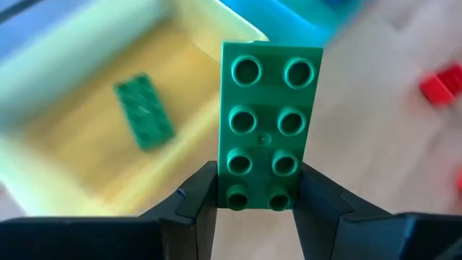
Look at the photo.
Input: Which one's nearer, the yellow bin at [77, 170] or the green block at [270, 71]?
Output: green block
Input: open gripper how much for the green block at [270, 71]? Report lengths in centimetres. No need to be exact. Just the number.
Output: 3
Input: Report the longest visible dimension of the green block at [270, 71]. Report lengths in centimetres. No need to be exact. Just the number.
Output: 6
